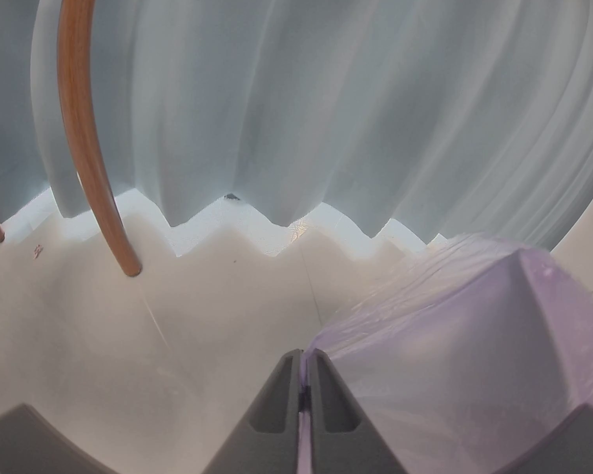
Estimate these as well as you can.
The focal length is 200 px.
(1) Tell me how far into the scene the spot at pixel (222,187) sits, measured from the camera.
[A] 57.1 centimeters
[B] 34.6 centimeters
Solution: B
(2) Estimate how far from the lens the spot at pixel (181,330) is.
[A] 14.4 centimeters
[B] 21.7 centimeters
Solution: B
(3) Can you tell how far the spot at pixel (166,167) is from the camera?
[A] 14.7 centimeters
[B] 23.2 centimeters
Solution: B
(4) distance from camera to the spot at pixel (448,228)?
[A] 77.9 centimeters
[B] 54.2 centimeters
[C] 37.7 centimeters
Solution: B
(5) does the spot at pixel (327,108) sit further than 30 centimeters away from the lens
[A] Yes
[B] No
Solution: B
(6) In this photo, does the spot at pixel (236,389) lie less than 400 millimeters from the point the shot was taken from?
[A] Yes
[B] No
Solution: A
